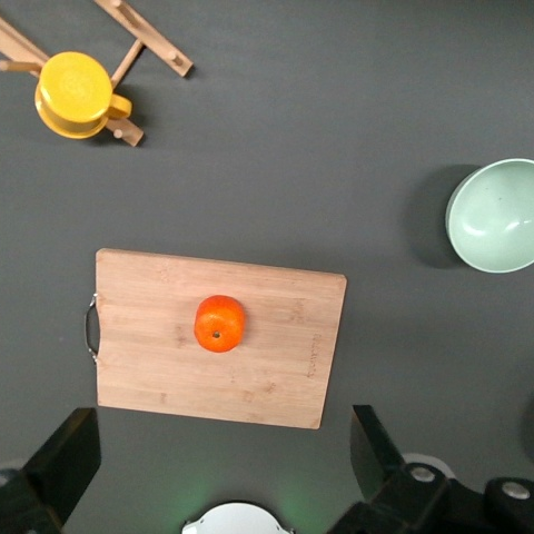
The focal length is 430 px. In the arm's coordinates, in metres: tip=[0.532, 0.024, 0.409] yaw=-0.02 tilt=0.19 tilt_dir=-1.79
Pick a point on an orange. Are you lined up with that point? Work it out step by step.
Orange: at (219, 325)
Going straight down, the gripper lands at: (257, 232)
Offset right in the picture ≈ -0.046 m
Offset up in the picture ≈ -0.103 m
Picture right, in the arm's axes = (cos(yaw), sin(yaw)) = (cos(-0.02), sin(-0.02)) = (1.000, -0.020)
Picture up, in the arm's axes = (-sin(yaw), cos(yaw)) = (0.020, 1.000)
Move = offset right × picture right + offset up × picture up = -0.046 × (1.000, -0.020) + (-0.103) × (0.020, 1.000) = (-0.048, -0.102) m
Target = tip + move = (0.532, 0.024) + (-0.048, -0.102) = (0.484, -0.078) m
Length of the move = √((-0.048)² + (-0.102)²) = 0.113 m
Lined up (within 0.02 m)? 0.113 ≥ 0.02, so no
